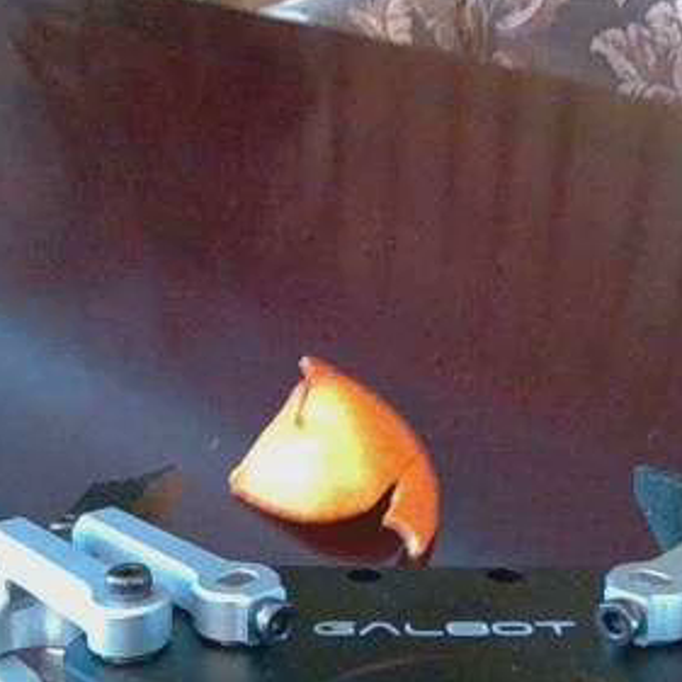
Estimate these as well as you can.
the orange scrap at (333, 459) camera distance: 23.4 centimeters
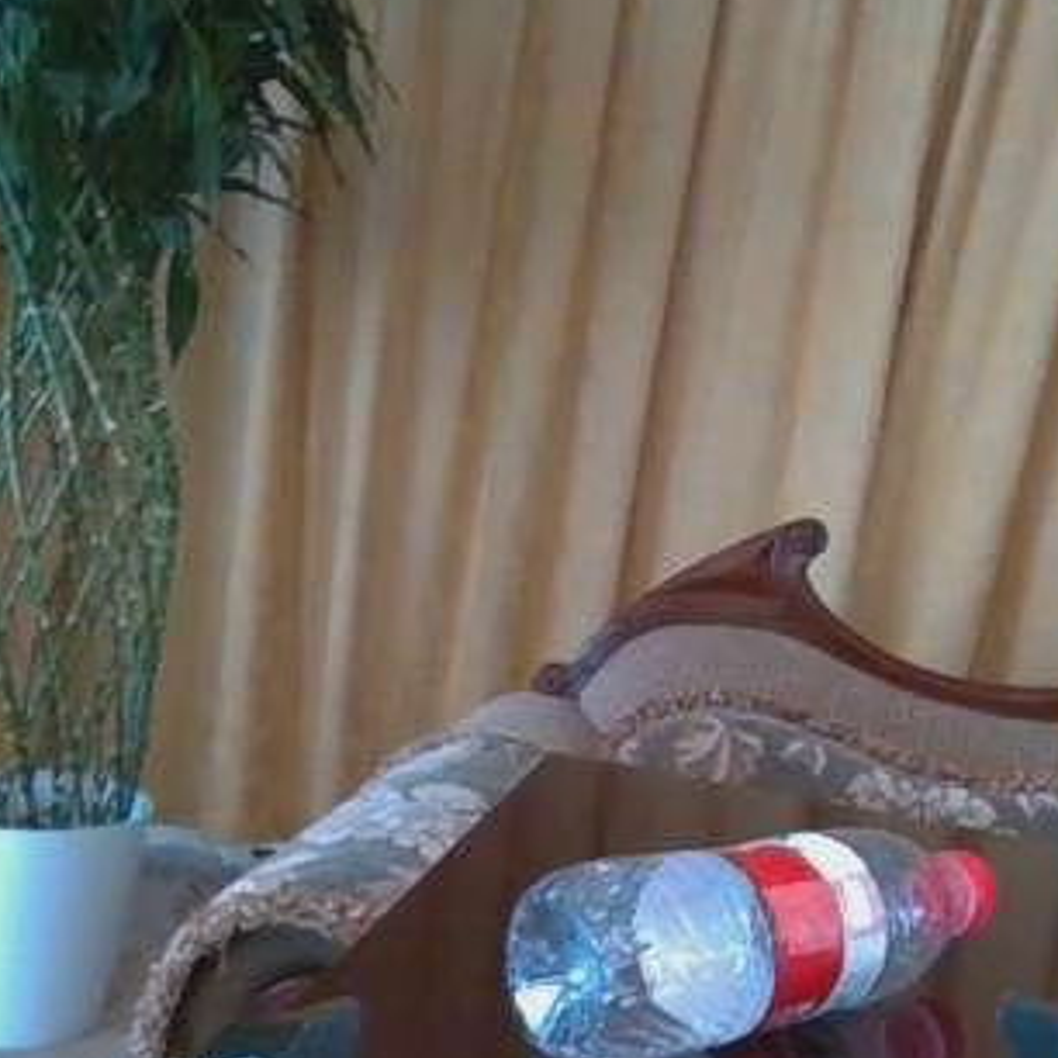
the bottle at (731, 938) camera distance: 41.8 centimeters
